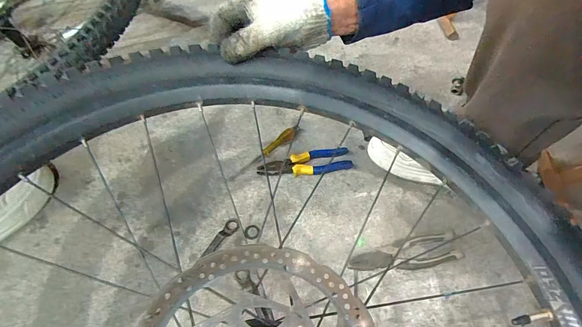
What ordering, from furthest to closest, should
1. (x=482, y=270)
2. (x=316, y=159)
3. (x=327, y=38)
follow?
(x=316, y=159) > (x=482, y=270) > (x=327, y=38)

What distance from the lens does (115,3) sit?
63.3cm

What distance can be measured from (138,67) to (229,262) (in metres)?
0.237

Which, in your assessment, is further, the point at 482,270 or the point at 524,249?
the point at 482,270

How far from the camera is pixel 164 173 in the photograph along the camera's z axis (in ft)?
2.230

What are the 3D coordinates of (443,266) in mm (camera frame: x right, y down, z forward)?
(257, 174, 558)

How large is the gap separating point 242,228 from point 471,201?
379mm

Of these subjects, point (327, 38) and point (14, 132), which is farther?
point (327, 38)

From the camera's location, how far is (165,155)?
0.708 m

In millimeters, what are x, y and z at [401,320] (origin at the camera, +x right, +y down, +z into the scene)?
(170, 242, 511)

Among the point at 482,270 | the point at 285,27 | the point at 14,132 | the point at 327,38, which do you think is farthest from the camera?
the point at 482,270

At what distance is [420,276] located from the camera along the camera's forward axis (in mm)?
548

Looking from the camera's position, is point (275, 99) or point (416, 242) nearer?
point (275, 99)

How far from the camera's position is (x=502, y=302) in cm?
52.8

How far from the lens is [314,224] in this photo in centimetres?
60.7

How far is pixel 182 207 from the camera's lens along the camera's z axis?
0.628m

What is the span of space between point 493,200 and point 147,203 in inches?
22.21

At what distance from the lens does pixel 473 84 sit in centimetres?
40.6

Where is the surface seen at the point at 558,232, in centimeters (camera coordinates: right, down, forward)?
(24.9, 6.5, 30.9)

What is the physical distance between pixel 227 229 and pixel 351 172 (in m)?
0.271

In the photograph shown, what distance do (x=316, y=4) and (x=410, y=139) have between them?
0.604ft

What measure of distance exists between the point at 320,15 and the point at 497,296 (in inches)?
20.07

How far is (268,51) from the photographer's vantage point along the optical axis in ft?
1.248
